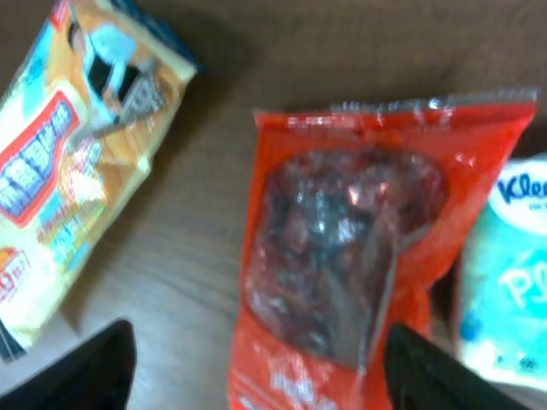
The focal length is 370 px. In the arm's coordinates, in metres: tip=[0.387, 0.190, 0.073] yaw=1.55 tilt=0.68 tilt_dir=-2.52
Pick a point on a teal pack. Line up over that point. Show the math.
Teal pack: at (543, 260)
Where the gripper would land: (310, 310)
Offset right in the picture ~ 0.072 m
Offset up in the picture ~ 0.019 m
Picture right, in the arm's axes = (cos(yaw), sin(yaw)) = (cos(1.55), sin(1.55)) = (0.021, 1.000)
Picture up, in the arm's axes = (-sin(yaw), cos(yaw)) = (-1.000, 0.021)
Move = offset right * picture right + offset up * picture up = 0.072 * (0.021, 1.000) + 0.019 * (-1.000, 0.021) = (-0.017, 0.072) m
Goal = tip + move = (0.387, 0.190) + (-0.017, 0.072) = (0.370, 0.262) m
Length of the move = sqrt((-0.017)**2 + 0.072**2) = 0.074 m
Lined up before the move (within 0.02 m)? 0.074 >= 0.02, so no
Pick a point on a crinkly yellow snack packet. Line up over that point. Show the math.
Crinkly yellow snack packet: at (51, 177)
Where the gripper would land: (310, 310)
Offset right in the picture ~ -0.171 m
Offset up in the picture ~ 0.063 m
Picture right, in the arm's axes = (cos(yaw), sin(yaw)) = (cos(1.55), sin(1.55)) = (0.021, 1.000)
Picture up, in the arm's axes = (-sin(yaw), cos(yaw)) = (-1.000, 0.021)
Move = offset right * picture right + offset up * picture up = -0.171 * (0.021, 1.000) + 0.063 * (-1.000, 0.021) = (-0.067, -0.170) m
Goal = tip + move = (0.387, 0.190) + (-0.067, -0.170) = (0.320, 0.020) m
Length of the move = sqrt((-0.067)**2 + (-0.170)**2) = 0.183 m
Lined up before the move (within 0.02 m)? 0.183 >= 0.02, so no
